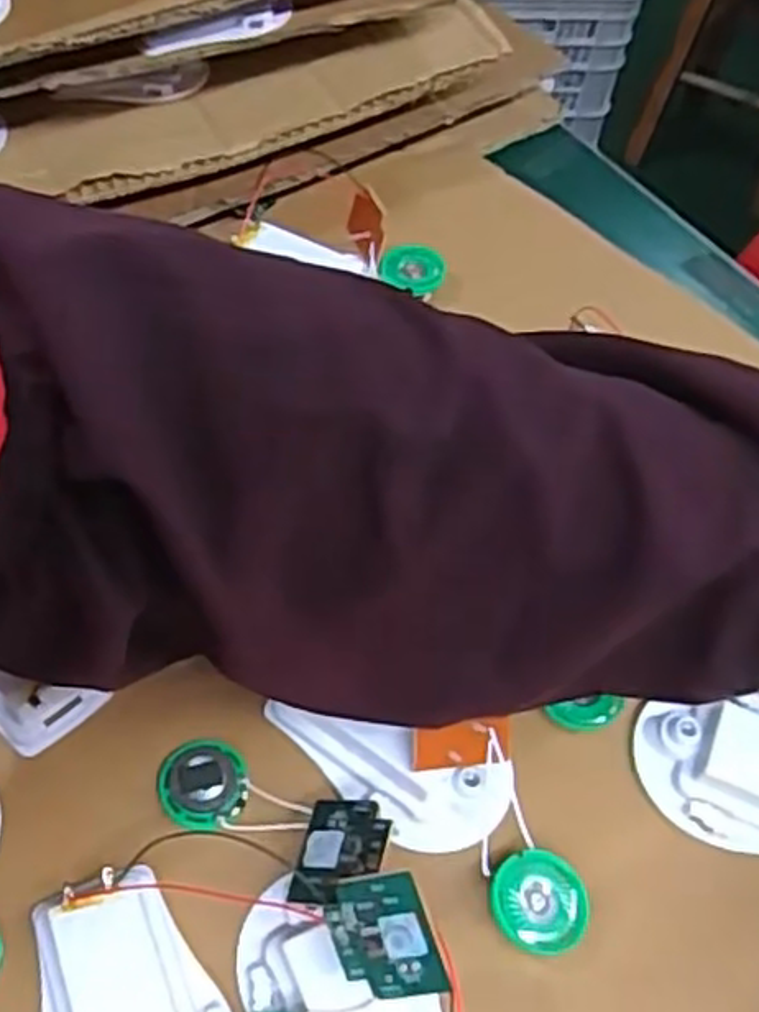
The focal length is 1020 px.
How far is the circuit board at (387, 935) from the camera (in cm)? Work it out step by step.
Edges: (361, 877), (404, 998)
Physical span ~ 3.3 cm
Span in pixels = sqrt((404 - 361)**2 + (998 - 877)**2) = 128 px
Depth = focal length * physical span / span in pixels = 1020 * 3.3 / 128 = 26.3 cm
